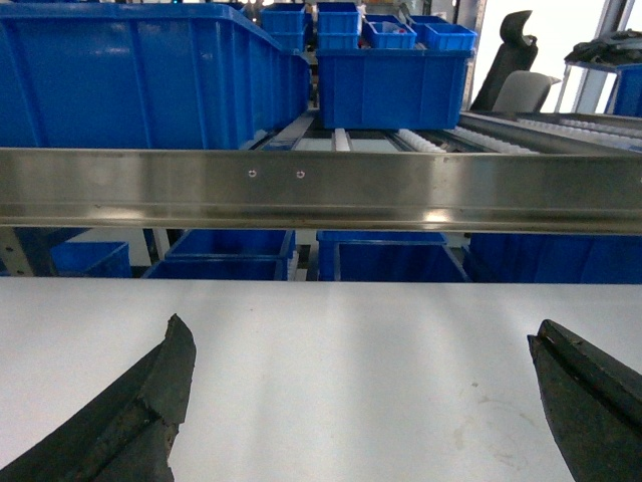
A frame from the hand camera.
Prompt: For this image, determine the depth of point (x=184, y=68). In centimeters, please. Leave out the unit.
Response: 44.9

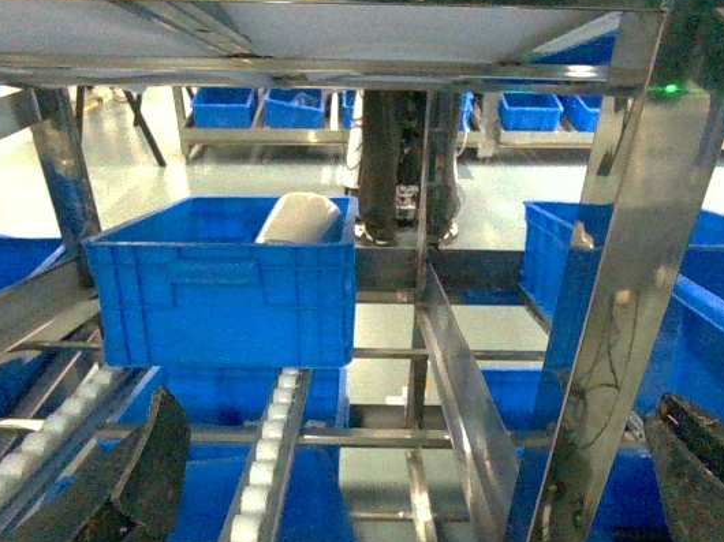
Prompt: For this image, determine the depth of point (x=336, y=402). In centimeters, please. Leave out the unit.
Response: 109.6

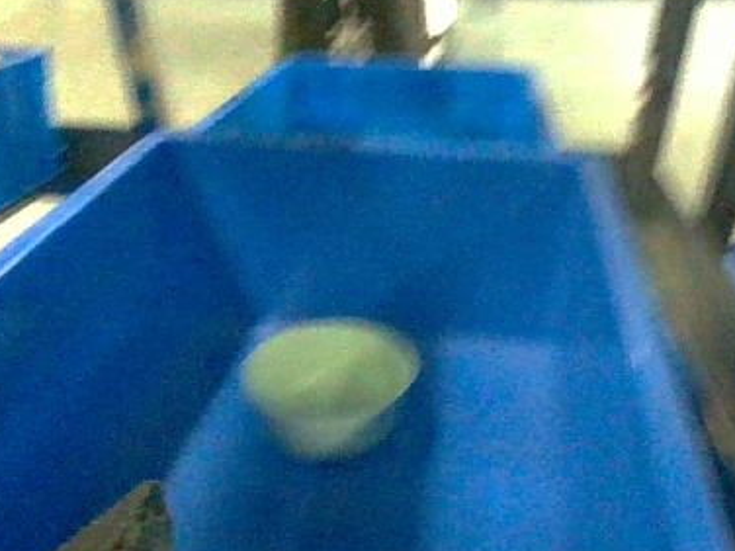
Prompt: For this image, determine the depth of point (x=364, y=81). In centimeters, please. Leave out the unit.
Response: 102.3

